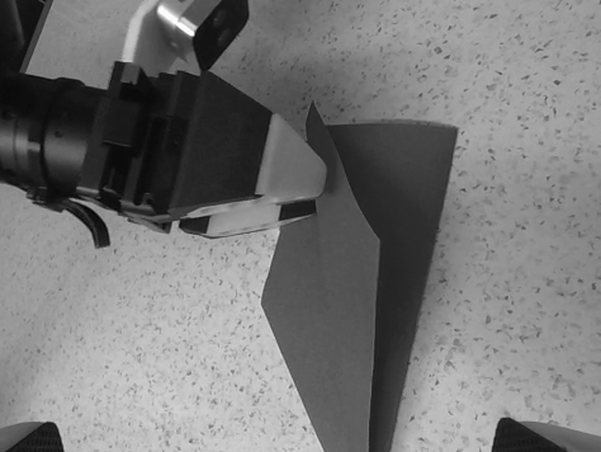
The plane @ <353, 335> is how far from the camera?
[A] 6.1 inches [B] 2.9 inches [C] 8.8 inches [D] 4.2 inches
C
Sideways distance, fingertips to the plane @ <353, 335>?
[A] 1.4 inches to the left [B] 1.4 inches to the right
B
